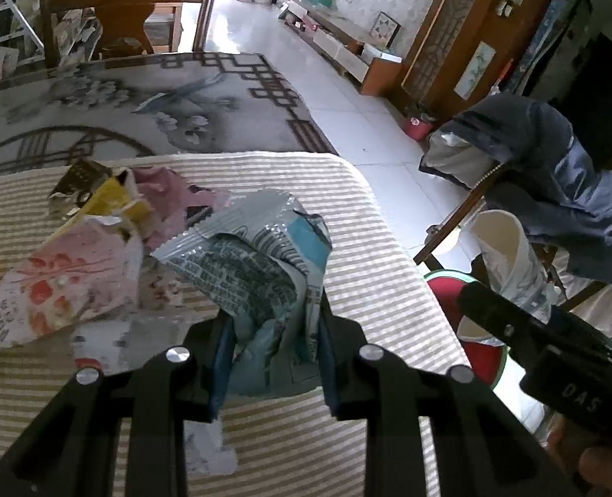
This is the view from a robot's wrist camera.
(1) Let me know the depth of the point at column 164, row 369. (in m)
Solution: approximately 0.07 metres
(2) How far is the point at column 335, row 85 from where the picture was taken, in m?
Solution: approximately 2.30 metres
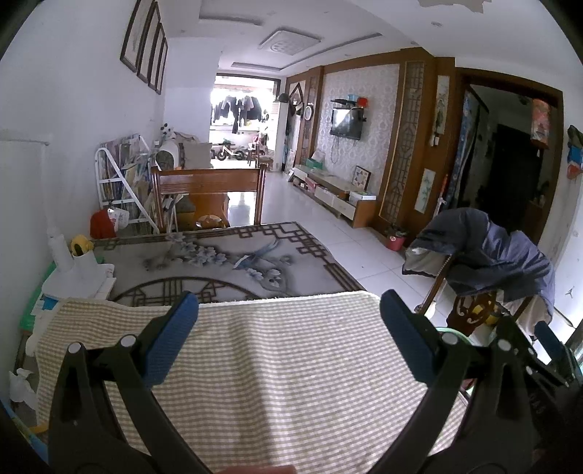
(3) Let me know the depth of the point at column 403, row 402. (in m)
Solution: approximately 0.26 metres
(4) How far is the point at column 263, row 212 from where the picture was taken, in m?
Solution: approximately 2.88 metres
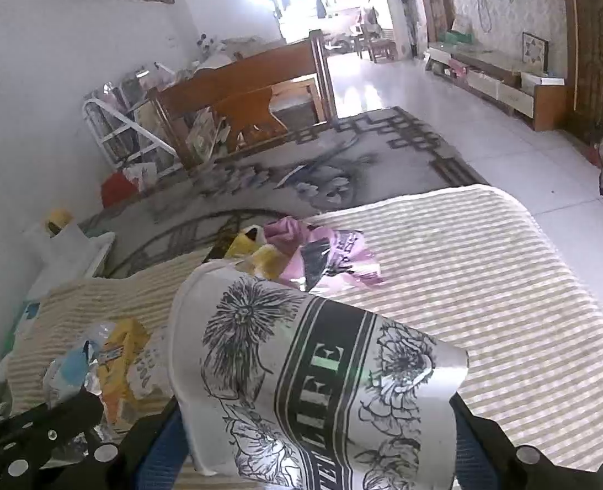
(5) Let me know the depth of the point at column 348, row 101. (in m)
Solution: approximately 3.13 metres
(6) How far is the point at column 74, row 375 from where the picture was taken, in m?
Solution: approximately 0.14 metres
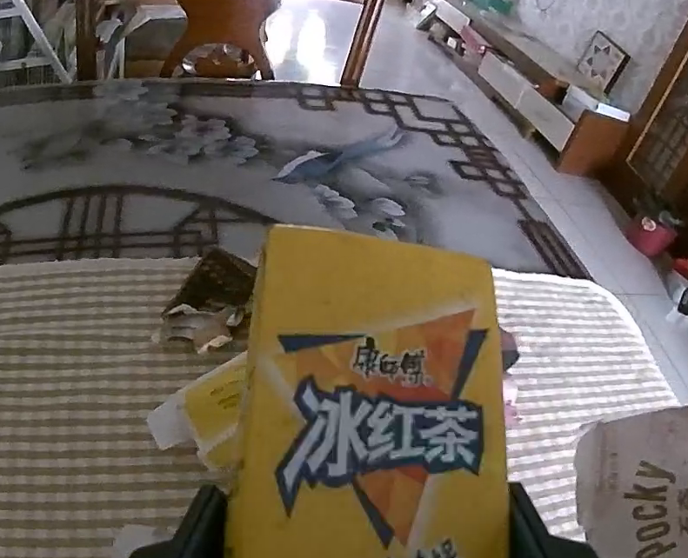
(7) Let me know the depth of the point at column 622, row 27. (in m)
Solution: approximately 2.44 metres
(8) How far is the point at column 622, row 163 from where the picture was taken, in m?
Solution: approximately 2.46 metres
